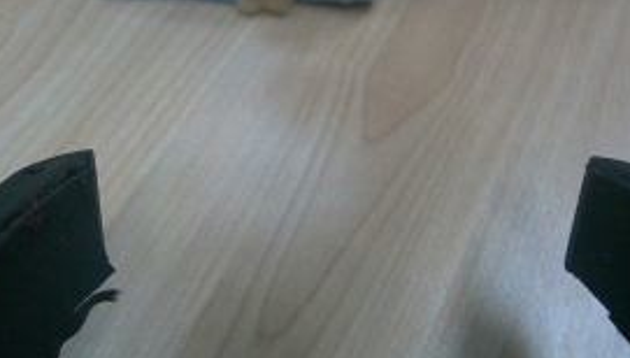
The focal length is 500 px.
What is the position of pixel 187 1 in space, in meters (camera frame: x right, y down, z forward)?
(-0.044, -0.062, 0.170)

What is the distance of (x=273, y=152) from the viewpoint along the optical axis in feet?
0.451

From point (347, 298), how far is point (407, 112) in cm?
5.6

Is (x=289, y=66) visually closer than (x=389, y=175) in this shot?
No

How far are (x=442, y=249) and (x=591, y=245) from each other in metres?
0.039

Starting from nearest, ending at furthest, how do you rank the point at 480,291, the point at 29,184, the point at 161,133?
the point at 29,184 < the point at 480,291 < the point at 161,133

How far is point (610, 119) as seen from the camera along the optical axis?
13.9 centimetres

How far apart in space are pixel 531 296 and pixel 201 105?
3.92 inches

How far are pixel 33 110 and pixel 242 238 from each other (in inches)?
3.16

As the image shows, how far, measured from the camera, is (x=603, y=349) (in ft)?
0.363

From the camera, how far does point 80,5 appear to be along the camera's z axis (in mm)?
171

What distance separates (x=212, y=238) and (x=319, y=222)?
0.027 meters

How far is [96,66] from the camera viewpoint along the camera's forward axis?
0.156 m

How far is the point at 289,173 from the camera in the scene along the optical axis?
0.134 m

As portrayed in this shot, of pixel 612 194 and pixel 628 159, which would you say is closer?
pixel 612 194

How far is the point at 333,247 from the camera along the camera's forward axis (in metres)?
0.124

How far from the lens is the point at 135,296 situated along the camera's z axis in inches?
4.68

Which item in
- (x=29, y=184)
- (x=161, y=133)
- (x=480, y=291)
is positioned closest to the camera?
(x=29, y=184)

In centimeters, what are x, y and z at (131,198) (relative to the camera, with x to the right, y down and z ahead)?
(-4.9, 0.5, 13.2)

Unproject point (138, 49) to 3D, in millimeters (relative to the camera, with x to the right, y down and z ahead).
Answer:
(-58, -42, 159)

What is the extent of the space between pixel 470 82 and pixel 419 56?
0.056 ft

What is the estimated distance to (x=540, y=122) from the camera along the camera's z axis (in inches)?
5.50
